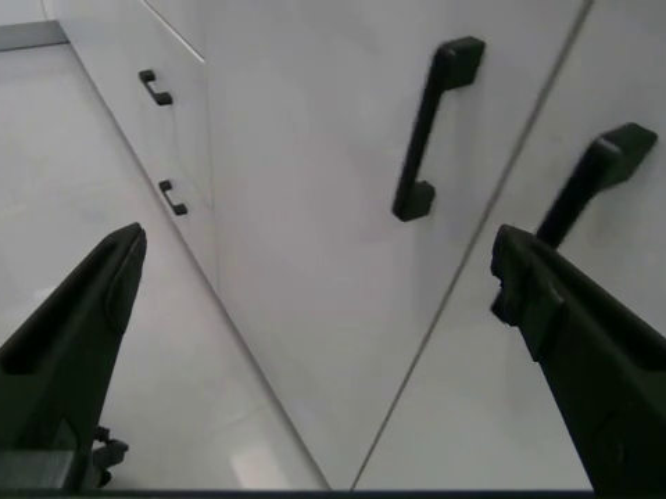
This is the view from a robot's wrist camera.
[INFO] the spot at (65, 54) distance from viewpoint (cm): 152.8
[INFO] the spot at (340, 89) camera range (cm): 30.5
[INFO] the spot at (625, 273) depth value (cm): 18.9
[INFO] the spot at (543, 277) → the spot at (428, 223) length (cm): 17.6
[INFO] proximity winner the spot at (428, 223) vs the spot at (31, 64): spot at (428, 223)
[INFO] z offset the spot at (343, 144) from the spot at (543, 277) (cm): 22.1
